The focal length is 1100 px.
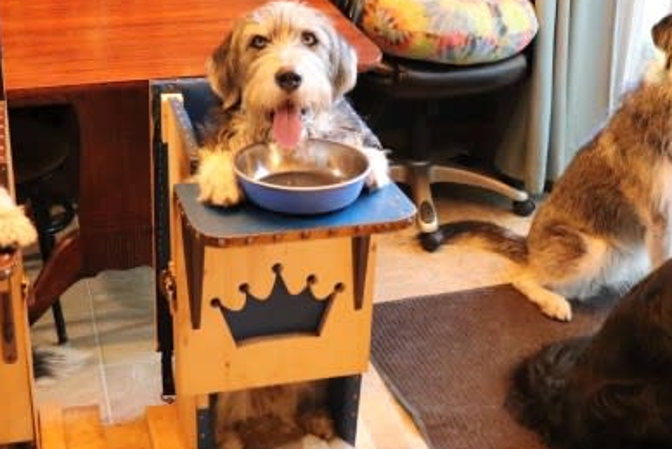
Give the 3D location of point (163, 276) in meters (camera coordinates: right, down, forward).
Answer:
(-0.39, 0.12, 2.49)

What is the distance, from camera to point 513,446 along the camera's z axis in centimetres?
268

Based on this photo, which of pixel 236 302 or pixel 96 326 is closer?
pixel 236 302

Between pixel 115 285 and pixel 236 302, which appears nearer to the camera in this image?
pixel 236 302

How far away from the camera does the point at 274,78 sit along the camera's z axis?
2.10 m

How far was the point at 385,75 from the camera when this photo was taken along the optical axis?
11.5 feet

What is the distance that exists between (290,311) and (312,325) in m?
0.06

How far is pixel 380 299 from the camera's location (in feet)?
10.9

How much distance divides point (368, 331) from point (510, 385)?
2.69ft

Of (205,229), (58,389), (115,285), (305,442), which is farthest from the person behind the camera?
(115,285)

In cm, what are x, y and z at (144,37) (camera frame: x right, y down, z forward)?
(-49, -48, 283)

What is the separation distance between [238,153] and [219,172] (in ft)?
0.29

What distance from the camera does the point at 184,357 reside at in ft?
7.17

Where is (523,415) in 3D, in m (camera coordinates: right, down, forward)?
(0.48, 0.48, 2.77)

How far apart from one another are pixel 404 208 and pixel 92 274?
4.14 feet

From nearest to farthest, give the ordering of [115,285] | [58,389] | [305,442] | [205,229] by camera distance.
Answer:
1. [205,229]
2. [305,442]
3. [58,389]
4. [115,285]

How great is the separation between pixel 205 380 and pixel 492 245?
1570 millimetres

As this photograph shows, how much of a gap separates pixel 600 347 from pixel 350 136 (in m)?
0.75

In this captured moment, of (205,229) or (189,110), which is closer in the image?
(205,229)

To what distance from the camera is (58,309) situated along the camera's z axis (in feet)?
9.81

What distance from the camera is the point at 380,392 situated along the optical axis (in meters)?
2.87

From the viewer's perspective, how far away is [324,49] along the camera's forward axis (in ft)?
7.24

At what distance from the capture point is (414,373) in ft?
9.69
